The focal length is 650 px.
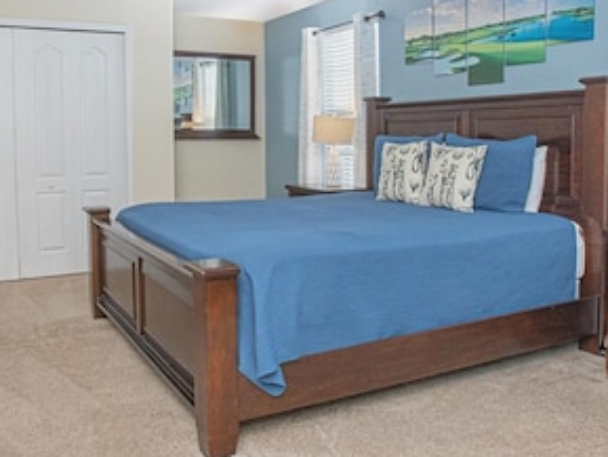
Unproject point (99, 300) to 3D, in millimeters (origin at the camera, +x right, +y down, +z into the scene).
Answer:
(-1320, 452, 4166)

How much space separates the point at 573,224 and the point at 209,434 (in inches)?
91.0

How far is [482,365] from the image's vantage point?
347cm

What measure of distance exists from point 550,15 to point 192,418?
3.14 m

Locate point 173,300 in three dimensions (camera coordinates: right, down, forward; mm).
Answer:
(-577, 308, 2861)

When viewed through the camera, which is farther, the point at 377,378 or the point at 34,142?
the point at 34,142

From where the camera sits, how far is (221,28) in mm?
6731

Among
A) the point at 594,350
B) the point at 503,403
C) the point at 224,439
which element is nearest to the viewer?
the point at 224,439

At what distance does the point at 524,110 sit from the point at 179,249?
2.45m

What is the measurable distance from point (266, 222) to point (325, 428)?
108 centimetres

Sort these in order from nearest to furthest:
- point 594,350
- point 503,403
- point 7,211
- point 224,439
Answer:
point 224,439
point 503,403
point 594,350
point 7,211

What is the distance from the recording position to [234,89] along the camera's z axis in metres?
6.86

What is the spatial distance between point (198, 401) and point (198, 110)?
4608 mm

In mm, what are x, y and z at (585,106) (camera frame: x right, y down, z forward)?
(1587, -700, 3735)

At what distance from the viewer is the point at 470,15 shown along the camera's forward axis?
454 centimetres

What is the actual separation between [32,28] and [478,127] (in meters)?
3.60

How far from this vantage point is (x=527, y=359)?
142 inches

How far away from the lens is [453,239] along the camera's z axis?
3075mm

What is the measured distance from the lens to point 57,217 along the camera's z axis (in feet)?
17.9

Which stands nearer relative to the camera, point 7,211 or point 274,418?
point 274,418

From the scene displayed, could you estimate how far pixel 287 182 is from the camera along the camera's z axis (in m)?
6.75

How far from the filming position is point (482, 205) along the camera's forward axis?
12.8 ft

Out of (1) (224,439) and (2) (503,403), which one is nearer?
(1) (224,439)
